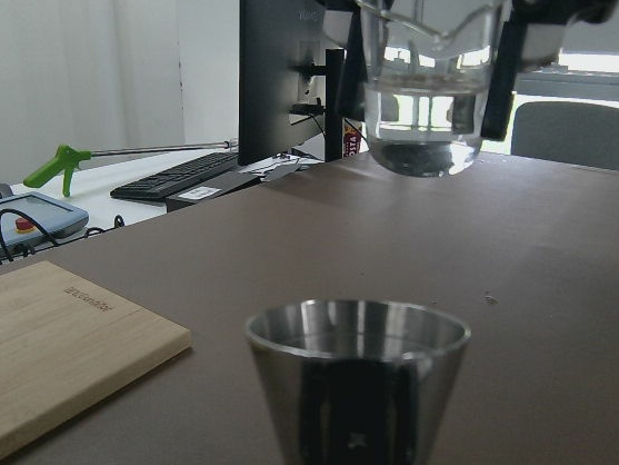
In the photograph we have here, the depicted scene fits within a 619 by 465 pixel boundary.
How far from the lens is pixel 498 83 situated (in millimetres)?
168

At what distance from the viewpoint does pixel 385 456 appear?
13.6 cm

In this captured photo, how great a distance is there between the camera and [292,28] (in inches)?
40.63

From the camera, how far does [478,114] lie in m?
0.167

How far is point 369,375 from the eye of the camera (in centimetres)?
12.8

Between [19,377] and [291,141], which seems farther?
[291,141]

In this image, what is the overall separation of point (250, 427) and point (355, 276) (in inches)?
10.47

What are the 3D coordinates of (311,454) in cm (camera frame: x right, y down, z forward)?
(0.1, 5.8, 13.6)

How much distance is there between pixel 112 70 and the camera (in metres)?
2.457

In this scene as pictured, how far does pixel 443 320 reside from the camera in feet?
0.639

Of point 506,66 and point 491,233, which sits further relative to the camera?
point 491,233

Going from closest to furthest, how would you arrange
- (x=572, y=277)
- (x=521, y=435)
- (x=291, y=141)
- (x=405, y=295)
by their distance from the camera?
(x=521, y=435) → (x=405, y=295) → (x=572, y=277) → (x=291, y=141)

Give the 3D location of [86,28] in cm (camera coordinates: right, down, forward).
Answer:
(-104.5, -95.5, 239.6)

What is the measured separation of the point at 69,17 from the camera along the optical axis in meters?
2.426

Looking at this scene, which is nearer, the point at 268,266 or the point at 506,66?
the point at 506,66

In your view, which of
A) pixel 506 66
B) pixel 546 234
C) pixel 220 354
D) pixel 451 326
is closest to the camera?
pixel 506 66

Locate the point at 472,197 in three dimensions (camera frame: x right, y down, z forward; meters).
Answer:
(0.286, -0.061, 0.907)

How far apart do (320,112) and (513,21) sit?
1044mm

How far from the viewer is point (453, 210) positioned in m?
0.839

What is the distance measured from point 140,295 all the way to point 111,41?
88.05 inches

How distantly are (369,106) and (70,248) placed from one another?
0.584 meters

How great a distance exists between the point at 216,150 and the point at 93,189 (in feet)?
1.521

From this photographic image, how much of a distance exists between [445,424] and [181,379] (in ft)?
0.676
